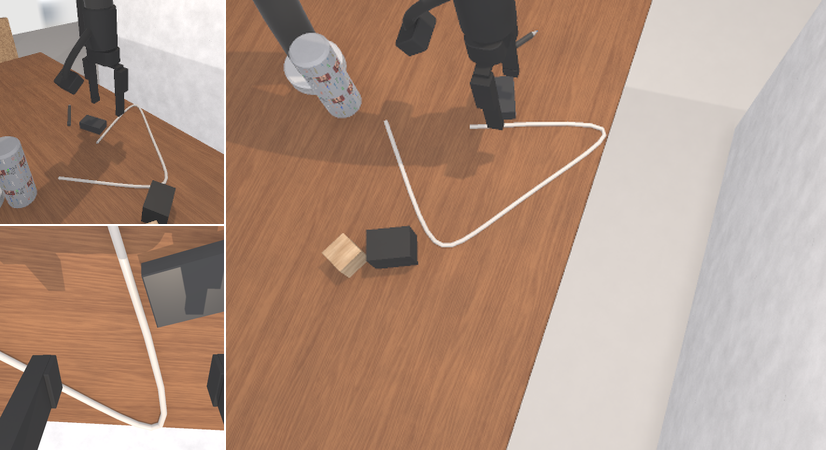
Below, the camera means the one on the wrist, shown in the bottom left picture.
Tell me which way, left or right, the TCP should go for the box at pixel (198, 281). From what I can see, right.
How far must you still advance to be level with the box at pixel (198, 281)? 2.0in in the pointing direction.
